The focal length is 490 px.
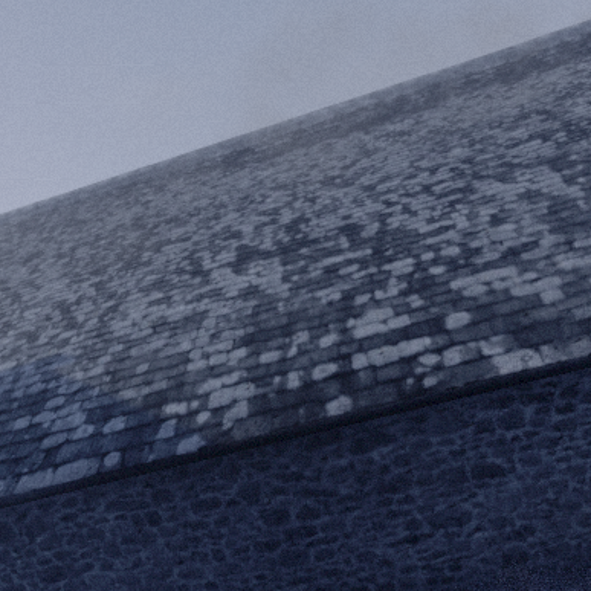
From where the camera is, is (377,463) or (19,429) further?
(19,429)

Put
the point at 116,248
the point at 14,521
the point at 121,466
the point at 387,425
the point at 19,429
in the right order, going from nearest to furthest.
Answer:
the point at 387,425 → the point at 121,466 → the point at 14,521 → the point at 19,429 → the point at 116,248

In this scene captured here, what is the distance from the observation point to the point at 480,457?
18.3ft

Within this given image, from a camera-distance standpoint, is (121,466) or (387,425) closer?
(387,425)

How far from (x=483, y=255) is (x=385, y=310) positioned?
1.69 metres

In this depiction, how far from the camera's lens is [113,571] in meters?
6.79

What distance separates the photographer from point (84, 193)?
14.2m

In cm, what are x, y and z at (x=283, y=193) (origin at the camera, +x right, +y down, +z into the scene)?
(-17, -203, 1072)

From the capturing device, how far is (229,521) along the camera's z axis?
6.38 m

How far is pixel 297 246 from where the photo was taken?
353 inches

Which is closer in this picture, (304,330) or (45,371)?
(304,330)

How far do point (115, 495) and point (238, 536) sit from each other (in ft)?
5.93

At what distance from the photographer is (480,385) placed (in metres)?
5.44

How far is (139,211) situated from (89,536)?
764 cm

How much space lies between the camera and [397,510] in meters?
5.83

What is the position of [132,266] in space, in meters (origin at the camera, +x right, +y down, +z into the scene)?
(-3.14, -0.47, 10.47)

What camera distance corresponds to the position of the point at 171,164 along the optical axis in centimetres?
1362

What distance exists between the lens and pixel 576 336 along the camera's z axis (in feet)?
17.7

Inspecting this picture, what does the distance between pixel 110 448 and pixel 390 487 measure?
12.7ft

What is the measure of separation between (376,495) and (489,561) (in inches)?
66.1

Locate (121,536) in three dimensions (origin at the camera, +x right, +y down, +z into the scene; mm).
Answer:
(-2394, 3375, 6760)

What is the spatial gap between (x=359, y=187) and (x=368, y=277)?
2872 mm

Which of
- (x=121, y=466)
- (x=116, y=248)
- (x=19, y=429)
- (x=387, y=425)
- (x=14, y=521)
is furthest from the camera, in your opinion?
(x=116, y=248)
